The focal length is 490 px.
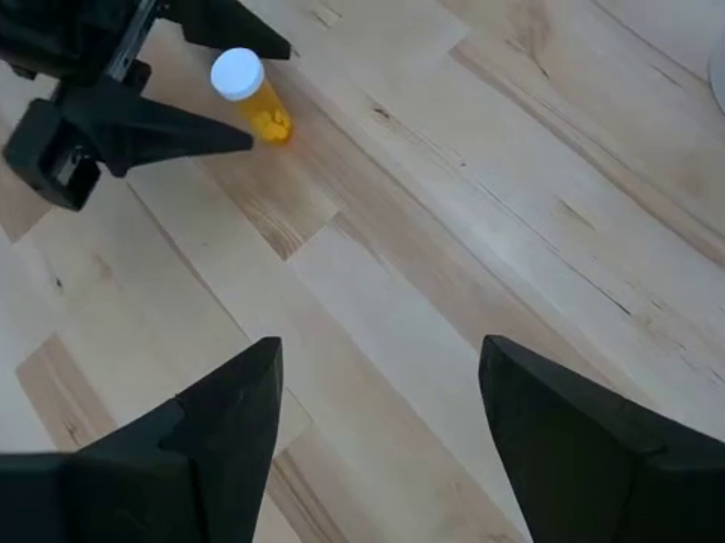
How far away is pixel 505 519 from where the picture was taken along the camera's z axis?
0.243 meters

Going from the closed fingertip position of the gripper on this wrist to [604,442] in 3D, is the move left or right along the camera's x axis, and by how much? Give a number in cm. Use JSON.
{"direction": "right", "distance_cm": 2.7}

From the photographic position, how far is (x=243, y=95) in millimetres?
258

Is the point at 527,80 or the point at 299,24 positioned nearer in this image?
the point at 527,80

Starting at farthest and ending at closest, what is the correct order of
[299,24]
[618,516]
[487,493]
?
[299,24] → [487,493] → [618,516]

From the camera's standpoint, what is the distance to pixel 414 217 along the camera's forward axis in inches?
11.36

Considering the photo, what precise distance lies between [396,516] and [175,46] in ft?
1.123

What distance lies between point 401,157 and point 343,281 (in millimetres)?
82

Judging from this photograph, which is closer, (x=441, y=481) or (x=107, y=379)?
(x=441, y=481)

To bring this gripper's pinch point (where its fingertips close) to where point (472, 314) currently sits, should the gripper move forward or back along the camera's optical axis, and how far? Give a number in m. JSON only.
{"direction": "forward", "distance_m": 0.160}

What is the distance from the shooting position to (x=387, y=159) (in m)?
0.301

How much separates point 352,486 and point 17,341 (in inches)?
9.66

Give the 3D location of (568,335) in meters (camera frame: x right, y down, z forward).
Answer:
(0.105, 0.033, 0.258)

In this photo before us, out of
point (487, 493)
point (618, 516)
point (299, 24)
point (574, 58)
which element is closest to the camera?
point (618, 516)

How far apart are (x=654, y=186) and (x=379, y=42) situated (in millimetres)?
184

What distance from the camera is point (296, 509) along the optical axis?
0.264m

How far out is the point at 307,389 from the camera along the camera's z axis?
0.277m

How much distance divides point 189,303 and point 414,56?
209 millimetres

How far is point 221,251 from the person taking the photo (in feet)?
1.009

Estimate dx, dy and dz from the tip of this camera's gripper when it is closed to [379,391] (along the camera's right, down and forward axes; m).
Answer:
(0.004, 0.046, 0.160)

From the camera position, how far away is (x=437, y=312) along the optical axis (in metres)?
0.273

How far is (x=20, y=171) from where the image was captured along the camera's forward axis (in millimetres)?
229

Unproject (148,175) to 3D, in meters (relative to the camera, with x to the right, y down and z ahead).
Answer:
(-0.146, -0.065, 0.332)

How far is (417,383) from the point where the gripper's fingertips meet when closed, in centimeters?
16.4

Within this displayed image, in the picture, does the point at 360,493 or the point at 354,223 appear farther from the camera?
the point at 354,223

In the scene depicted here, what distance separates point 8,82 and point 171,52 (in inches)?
5.80

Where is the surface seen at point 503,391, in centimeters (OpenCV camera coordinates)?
(2.7, 2.3, 9.6)
